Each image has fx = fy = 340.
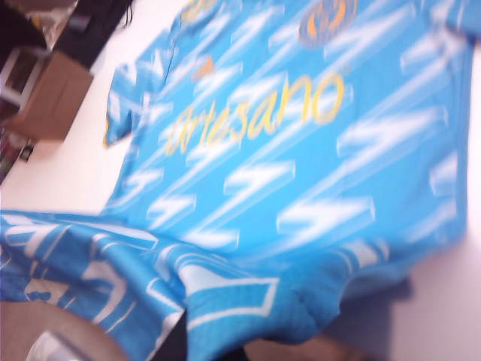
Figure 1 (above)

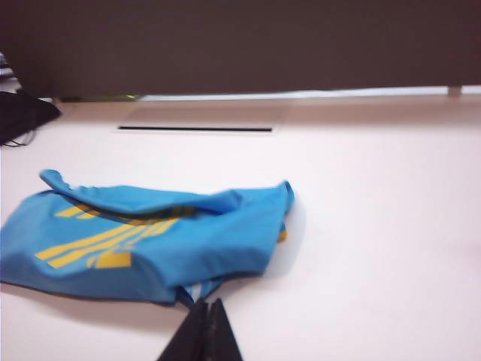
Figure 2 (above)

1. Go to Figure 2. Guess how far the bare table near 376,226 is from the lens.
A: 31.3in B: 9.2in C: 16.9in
C
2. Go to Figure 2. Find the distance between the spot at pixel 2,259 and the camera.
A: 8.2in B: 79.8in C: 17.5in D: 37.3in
C
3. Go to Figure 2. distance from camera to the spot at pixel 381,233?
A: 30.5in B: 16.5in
B
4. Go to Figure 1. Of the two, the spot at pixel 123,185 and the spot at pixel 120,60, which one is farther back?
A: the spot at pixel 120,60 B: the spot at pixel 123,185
A
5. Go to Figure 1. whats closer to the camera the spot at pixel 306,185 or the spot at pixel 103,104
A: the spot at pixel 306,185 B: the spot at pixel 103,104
A
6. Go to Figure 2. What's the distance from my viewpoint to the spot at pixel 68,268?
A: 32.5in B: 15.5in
B
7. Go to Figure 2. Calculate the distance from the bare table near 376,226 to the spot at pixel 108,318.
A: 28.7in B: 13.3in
B
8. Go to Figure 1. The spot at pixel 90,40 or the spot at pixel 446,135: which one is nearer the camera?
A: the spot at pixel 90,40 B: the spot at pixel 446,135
B
